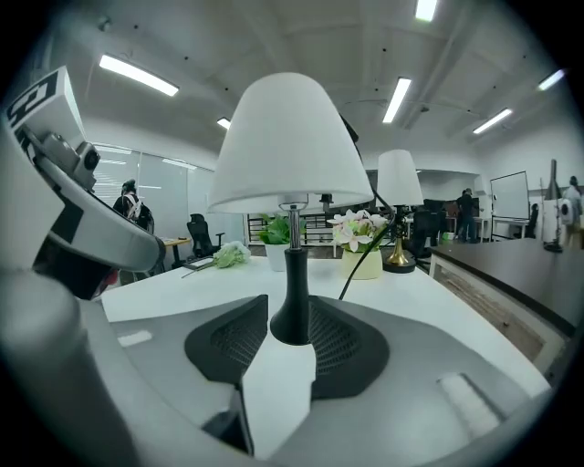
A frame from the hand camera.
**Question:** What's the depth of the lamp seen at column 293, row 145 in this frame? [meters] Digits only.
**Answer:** 0.10

